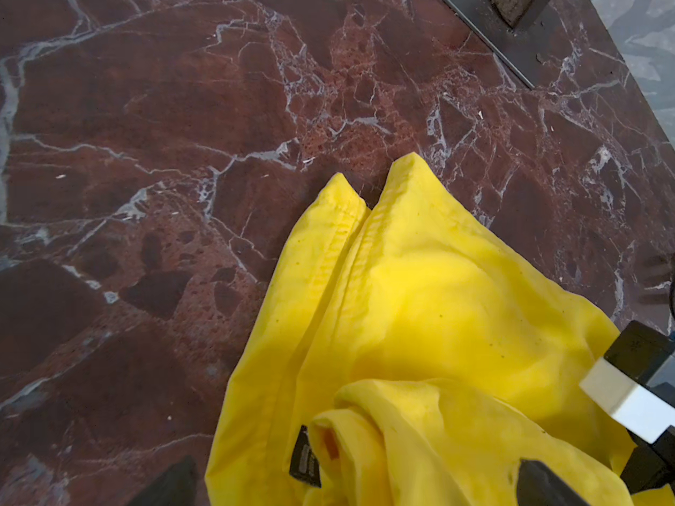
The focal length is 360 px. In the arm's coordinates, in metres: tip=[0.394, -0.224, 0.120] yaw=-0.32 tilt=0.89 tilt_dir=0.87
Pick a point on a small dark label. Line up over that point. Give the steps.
Small dark label: at (304, 469)
Where the gripper would land: (274, 450)
Gap right in the image ≈ 0.011 m
Gap up in the image ≈ -0.007 m
Image right, in the arm's axes = (cos(yaw), sin(yaw)) = (cos(-0.32), sin(-0.32)) = (0.949, -0.315)
Image up, in the arm's axes = (-sin(yaw), cos(yaw)) = (0.315, 0.949)
Move = gap right × image right + gap up × image up = 0.011 × (0.949, -0.315) + (-0.007) × (0.315, 0.949) = (0.008, -0.010) m
Goal = tip + move = (0.394, -0.224) + (0.008, -0.010) = (0.402, -0.234) m
Distance to move = √(0.008² + (-0.010)²) = 0.013 m
Lined up already (within 0.02 m)? 0.013 < 0.02, so yes
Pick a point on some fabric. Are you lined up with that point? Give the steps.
Fabric: at (418, 349)
Where the gripper would land: (274, 450)
Gap right in the image ≈ 0.086 m
Gap up in the image ≈ 0.051 m
Image right, in the arm's axes = (cos(yaw), sin(yaw)) = (cos(-0.32), sin(-0.32)) = (0.949, -0.315)
Image up, in the arm's axes = (-sin(yaw), cos(yaw)) = (0.315, 0.949)
Move = gap right × image right + gap up × image up = 0.086 × (0.949, -0.315) + 0.051 × (0.315, 0.949) = (0.098, 0.021) m
Goal = tip + move = (0.394, -0.224) + (0.098, 0.021) = (0.492, -0.203) m
Distance to move = √(0.098² + 0.021²) = 0.100 m
Lined up (within 0.02 m)? 0.100 ≥ 0.02, so no
